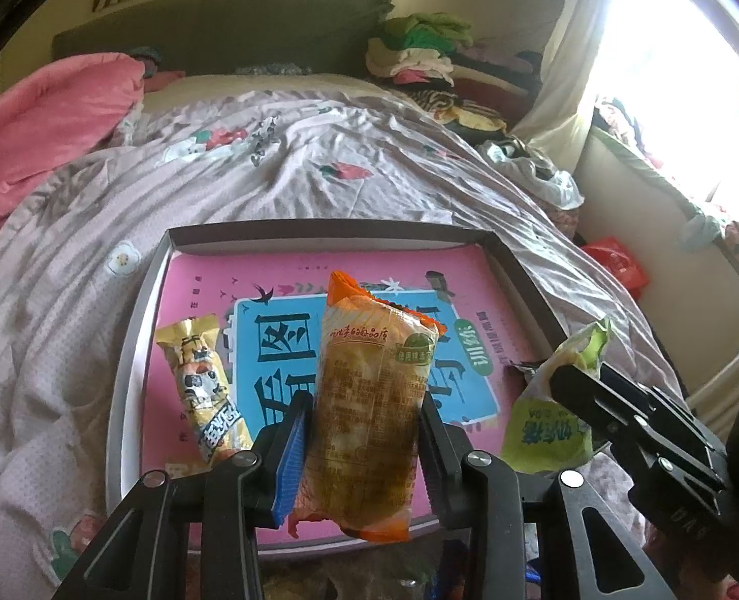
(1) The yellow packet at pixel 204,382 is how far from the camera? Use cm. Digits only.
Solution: 13.8
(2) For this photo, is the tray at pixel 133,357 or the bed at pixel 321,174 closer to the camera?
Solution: tray
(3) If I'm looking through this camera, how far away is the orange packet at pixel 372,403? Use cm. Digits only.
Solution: 10.4
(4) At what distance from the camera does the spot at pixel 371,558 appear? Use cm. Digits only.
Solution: 11.4
